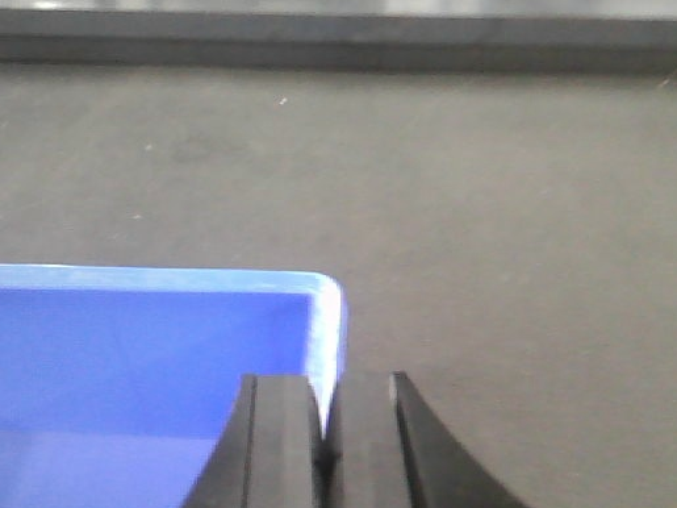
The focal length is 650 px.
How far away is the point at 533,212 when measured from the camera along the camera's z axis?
2.220 feet

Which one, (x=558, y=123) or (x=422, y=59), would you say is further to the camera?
(x=422, y=59)

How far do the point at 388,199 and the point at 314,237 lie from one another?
0.10 m

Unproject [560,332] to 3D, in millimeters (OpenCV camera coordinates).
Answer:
(190, 67, 567)

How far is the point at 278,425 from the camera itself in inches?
3.73

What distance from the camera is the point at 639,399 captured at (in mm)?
522

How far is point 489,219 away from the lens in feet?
2.20

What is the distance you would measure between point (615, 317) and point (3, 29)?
0.90m

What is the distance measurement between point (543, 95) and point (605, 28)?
10.6 cm

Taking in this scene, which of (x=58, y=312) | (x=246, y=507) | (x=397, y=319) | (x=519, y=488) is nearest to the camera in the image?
(x=246, y=507)

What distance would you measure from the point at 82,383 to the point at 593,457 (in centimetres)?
37.0

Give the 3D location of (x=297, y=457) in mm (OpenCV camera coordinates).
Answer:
(-6, 27, 88)

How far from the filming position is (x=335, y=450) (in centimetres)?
9.3

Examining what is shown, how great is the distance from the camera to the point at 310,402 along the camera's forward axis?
0.10m

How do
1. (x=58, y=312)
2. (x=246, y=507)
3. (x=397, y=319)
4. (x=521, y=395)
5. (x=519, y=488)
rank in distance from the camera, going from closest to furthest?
(x=246, y=507)
(x=58, y=312)
(x=519, y=488)
(x=521, y=395)
(x=397, y=319)

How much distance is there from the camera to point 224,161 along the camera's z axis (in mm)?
757

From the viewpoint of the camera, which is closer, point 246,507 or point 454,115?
point 246,507

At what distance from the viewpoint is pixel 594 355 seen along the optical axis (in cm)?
55.1

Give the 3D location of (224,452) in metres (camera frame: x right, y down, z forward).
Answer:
(-0.016, 0.028, 0.091)

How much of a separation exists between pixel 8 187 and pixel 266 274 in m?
0.51

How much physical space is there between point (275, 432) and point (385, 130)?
714 mm

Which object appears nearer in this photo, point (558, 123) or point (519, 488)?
point (519, 488)

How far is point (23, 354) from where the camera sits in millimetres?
426
